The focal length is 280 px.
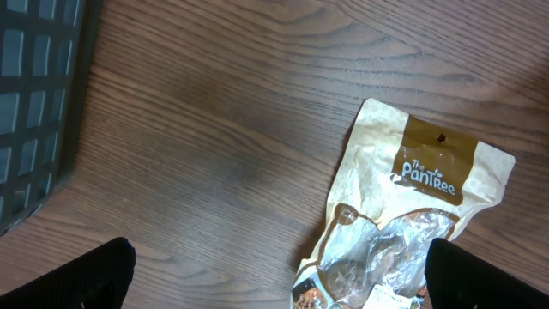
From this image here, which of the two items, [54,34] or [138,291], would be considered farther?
[138,291]

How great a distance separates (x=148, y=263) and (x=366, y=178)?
0.809 ft

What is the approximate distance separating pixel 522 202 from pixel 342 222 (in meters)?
0.182

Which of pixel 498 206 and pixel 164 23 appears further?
pixel 498 206

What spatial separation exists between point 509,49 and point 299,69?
0.598 ft

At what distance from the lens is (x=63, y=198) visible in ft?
0.938

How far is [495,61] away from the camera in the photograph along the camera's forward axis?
24.2cm

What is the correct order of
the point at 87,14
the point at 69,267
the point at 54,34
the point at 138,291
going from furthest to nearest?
the point at 138,291, the point at 87,14, the point at 54,34, the point at 69,267

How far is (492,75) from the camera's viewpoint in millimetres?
245

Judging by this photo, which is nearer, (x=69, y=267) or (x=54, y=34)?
(x=69, y=267)

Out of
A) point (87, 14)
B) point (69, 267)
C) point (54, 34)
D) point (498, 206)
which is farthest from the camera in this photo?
point (498, 206)

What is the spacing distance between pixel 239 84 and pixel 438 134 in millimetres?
189

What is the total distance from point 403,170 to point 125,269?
227mm

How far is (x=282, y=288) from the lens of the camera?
307 millimetres

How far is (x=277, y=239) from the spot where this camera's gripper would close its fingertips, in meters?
0.203

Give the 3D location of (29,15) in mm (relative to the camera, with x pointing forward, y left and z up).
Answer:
(164, 146, 83)

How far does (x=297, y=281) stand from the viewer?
0.909 ft

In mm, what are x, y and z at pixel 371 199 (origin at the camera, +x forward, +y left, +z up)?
(255, -88, -40)

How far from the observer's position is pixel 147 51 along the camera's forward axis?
0.247 metres

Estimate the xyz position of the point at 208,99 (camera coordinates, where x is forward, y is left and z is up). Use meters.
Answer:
(0.257, 0.062, 0.051)

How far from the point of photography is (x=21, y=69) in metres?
0.169

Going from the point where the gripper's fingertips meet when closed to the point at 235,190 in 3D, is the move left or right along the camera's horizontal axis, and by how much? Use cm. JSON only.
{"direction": "left", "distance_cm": 3.9}

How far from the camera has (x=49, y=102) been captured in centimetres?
20.3

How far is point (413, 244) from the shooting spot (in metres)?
0.262

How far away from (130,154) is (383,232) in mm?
254

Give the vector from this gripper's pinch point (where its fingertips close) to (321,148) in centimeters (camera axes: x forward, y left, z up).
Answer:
(17.0, -4.4, 4.1)

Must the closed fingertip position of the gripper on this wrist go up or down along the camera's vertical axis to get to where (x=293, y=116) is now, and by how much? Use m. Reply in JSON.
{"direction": "up", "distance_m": 0.070}
